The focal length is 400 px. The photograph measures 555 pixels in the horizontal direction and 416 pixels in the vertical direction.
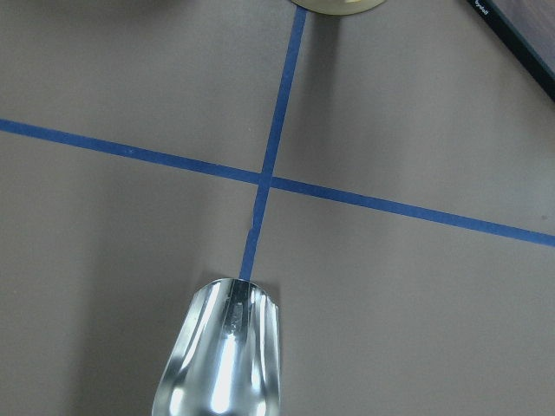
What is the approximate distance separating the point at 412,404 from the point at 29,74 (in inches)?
17.31

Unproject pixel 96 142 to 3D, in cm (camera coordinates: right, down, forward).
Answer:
(-15.5, -5.5, 34.3)

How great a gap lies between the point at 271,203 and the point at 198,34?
0.529 ft

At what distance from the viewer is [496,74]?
36.8 cm

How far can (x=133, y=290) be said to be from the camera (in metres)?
0.34

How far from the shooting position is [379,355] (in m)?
0.36

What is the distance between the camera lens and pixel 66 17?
343 millimetres

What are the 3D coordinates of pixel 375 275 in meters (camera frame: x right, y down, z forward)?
(0.087, 0.061, 0.357)

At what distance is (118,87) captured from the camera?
34.5 centimetres

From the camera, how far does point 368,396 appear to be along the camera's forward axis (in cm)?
35.4

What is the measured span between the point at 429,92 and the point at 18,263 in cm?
38.8

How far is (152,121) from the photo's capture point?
34.6 cm

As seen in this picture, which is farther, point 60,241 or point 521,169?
point 521,169

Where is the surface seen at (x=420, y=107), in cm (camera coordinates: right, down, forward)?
(12.8, -9.0, 36.3)

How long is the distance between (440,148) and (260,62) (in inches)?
7.06

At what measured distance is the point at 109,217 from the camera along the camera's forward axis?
343 mm

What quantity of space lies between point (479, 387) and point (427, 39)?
0.32 m

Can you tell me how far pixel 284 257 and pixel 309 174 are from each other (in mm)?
77

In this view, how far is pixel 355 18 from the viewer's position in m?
0.36

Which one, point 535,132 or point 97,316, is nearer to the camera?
point 97,316
